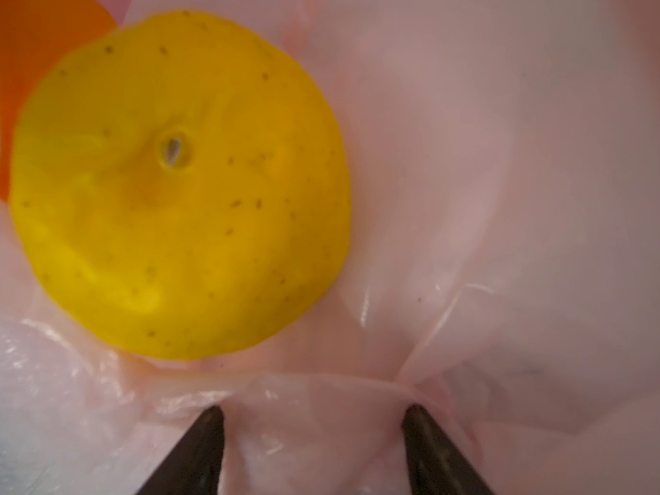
the spot at (x=637, y=72) or the spot at (x=77, y=478) in front ... spot at (x=637, y=72)
the spot at (x=31, y=457) or the spot at (x=55, y=267) in front ... spot at (x=55, y=267)
the spot at (x=189, y=422) or the spot at (x=131, y=311) in front ... spot at (x=131, y=311)
